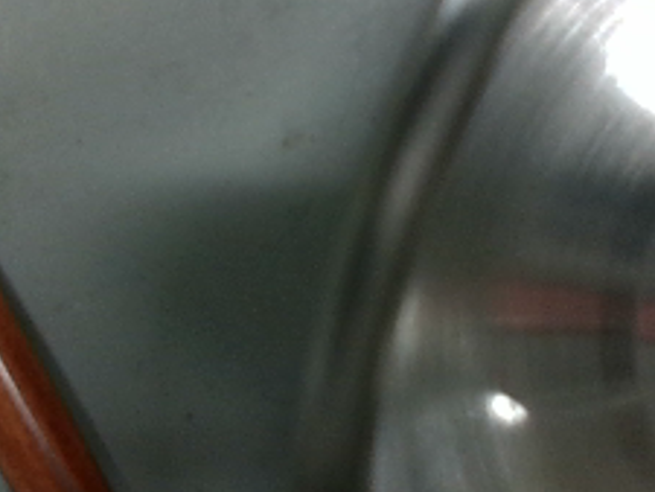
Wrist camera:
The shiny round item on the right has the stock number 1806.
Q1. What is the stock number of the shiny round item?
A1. Its stock number is 1806.

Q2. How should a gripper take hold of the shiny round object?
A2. Grip it gently by its rim, since the smooth surface may be slippery.

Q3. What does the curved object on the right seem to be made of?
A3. Shiny metal

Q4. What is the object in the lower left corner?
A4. A glossy reddish-brown stick

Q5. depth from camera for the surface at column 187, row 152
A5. 0.098 m

